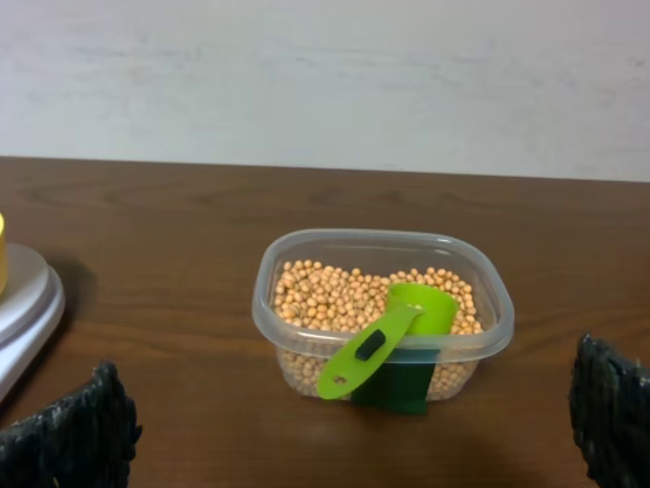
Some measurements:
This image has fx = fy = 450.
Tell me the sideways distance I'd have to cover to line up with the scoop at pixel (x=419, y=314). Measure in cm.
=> 5.1 right
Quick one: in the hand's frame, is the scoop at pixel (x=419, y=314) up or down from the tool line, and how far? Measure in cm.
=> 8.7 down
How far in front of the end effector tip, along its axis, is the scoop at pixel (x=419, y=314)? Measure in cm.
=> 16.1
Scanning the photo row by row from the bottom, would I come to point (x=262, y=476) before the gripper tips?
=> yes
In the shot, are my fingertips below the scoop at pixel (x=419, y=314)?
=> yes
